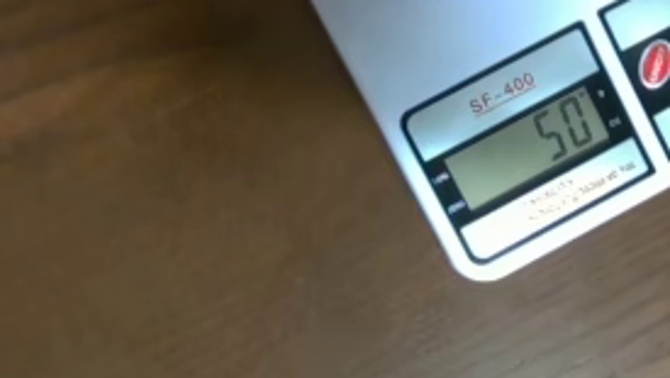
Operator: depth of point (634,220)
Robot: Around 26.2 centimeters
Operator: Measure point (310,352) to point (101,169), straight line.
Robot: Around 9.4 centimeters
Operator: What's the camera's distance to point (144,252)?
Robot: Around 28.1 centimeters
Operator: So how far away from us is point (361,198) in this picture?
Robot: Around 27.4 centimeters
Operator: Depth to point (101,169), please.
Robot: Around 28.5 centimeters
